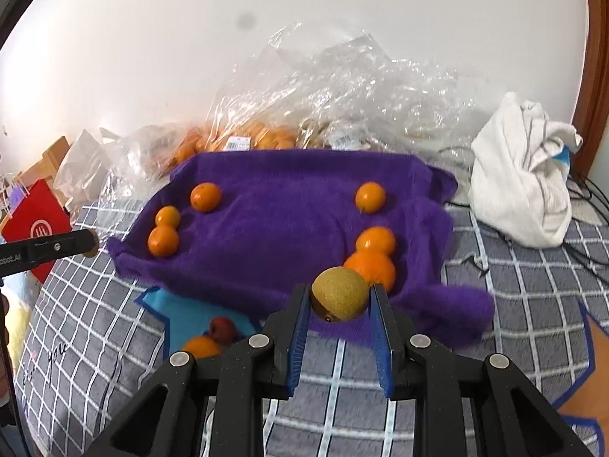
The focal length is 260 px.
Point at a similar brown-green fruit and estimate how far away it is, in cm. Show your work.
Pixel: (339, 295)
Opposite edges: (327, 269), (358, 317)
Apparent size = √((358 - 327)² + (317 - 269)²) = 57 px
Real size ≈ 2.5 cm
Distance = focal length × real size / apparent size = 260 × 2.5 / 57 = 11.4 cm
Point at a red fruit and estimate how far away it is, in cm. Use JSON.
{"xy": [222, 327], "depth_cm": 18.7}
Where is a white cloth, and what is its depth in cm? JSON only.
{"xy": [522, 181], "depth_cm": 20.9}
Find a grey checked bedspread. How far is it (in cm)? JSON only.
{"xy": [526, 275], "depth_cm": 20.9}
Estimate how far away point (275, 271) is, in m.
0.240
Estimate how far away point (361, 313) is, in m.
0.111
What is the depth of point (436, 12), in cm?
28.9
